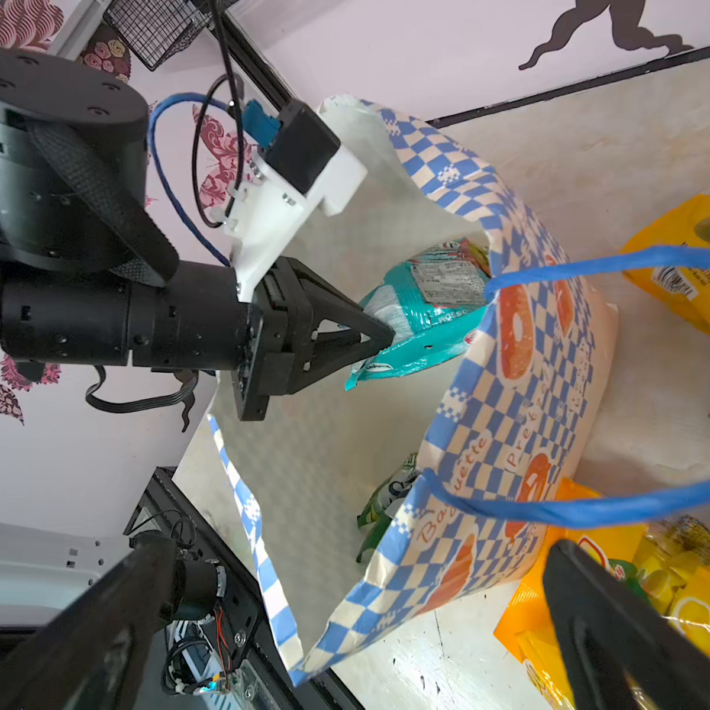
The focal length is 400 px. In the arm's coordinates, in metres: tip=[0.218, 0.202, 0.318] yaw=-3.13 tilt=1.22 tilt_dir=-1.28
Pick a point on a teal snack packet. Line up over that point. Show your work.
Teal snack packet: at (419, 320)
Where the gripper would land: (603, 631)
Offset right in the image ≈ -0.016 m
Offset up in the image ≈ 0.147 m
Image right, in the arm's axes = (cos(yaw), sin(yaw)) = (cos(-3.13), sin(-3.13)) = (-1.000, -0.012)
Image up, in the arm's axes = (-sin(yaw), cos(yaw)) = (0.012, -1.000)
Move = offset right × image right + offset up × image up = -0.016 × (-1.000, -0.012) + 0.147 × (0.012, -1.000) = (0.018, -0.147) m
Target = tip + move = (0.218, 0.202) + (0.018, -0.147) = (0.236, 0.055) m
Length of the move = √(0.018² + (-0.147)²) = 0.148 m
Lined up before the move (within 0.02 m)? 0.148 ≥ 0.02, so no
